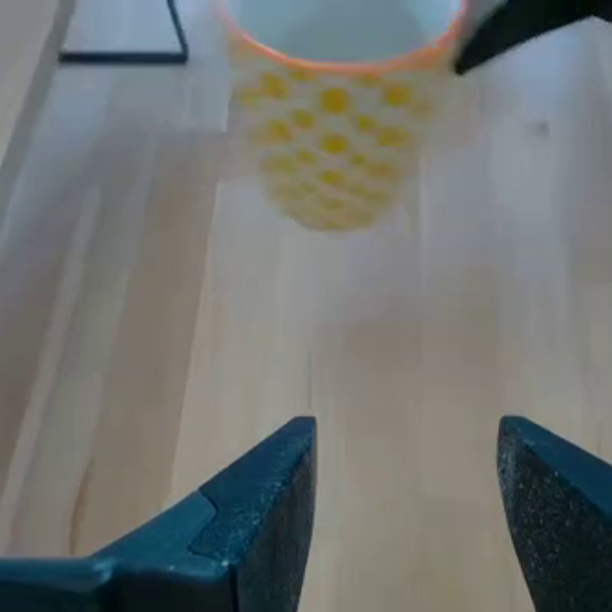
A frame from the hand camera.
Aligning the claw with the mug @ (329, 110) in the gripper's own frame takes 18 millimetres left and 59 millimetres up.
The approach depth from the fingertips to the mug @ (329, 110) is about 129 millimetres.
